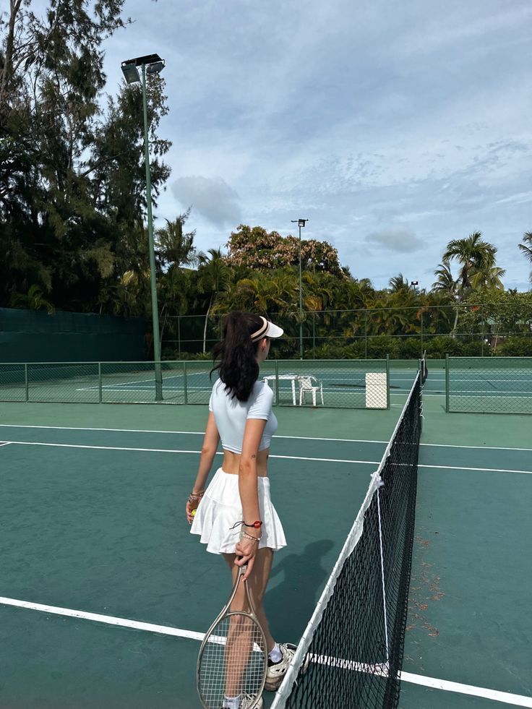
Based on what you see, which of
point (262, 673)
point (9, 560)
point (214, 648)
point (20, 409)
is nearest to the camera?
point (262, 673)

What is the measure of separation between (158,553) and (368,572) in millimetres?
2292

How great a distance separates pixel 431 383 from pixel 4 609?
18144 millimetres

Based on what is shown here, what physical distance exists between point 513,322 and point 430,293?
12.9m

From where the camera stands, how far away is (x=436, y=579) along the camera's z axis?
403cm

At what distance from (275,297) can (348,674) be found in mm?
29328

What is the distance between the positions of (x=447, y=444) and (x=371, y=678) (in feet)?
22.1

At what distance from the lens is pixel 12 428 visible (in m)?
11.3

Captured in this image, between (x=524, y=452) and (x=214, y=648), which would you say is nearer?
(x=214, y=648)

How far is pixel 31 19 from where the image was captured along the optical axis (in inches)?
1160

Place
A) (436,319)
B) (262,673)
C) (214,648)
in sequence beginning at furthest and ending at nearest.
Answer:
(436,319), (214,648), (262,673)

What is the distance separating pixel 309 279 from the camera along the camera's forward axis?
34.1 m

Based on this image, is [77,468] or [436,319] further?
[436,319]

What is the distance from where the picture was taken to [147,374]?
26250 mm

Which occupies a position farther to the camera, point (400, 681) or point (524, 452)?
point (524, 452)

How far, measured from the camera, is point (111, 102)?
32.0 meters

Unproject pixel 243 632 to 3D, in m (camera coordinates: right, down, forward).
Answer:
(-0.09, 1.17, 2.39)

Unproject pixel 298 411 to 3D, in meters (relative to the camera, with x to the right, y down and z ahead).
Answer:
(0.76, 1.33, 13.19)

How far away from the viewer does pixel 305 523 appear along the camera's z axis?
206 inches

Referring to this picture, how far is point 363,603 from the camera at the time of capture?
2.70 m

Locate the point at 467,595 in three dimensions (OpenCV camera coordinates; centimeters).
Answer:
(135, 161, 379)

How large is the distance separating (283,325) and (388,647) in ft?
92.9

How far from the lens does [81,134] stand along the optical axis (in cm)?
3116
